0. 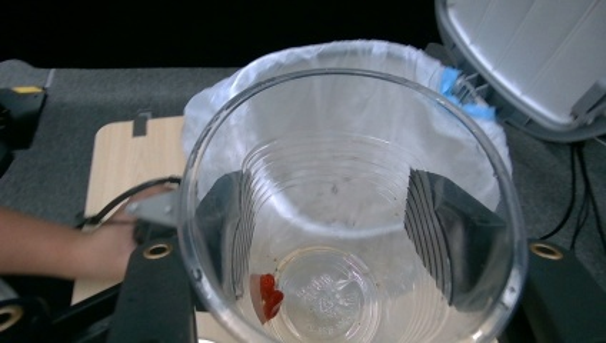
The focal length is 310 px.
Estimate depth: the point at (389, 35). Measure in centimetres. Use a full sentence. Seen from the camera, the point at (389, 35) lies at a depth of 116.2 centimetres.
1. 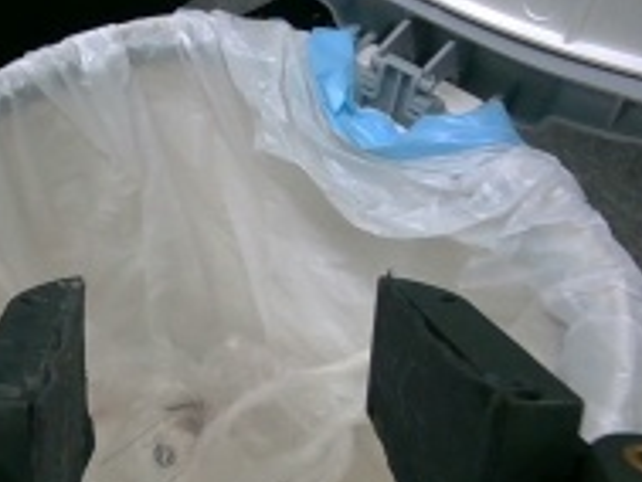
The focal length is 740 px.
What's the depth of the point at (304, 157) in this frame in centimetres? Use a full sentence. From where the picture was taken, the point at (304, 157) is about 20.9 centimetres away.
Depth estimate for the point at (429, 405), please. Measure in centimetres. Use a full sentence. The camera sees the point at (429, 405) at a depth of 8.8 centimetres.
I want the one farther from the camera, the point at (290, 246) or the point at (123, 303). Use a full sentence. Looking at the point at (290, 246) and the point at (123, 303), the one further back is the point at (123, 303).
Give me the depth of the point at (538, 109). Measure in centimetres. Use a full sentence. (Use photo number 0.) The depth of the point at (538, 109) is 22.2 centimetres.
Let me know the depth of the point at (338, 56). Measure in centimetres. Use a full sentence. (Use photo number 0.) From the lens, the point at (338, 56) is about 29.4 centimetres away.
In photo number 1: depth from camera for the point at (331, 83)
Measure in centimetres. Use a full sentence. The point at (331, 83) is at a depth of 21.3 centimetres.
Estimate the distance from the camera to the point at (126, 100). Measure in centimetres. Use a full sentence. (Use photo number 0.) Measured from the camera, the point at (126, 100) is 135.2 centimetres away.
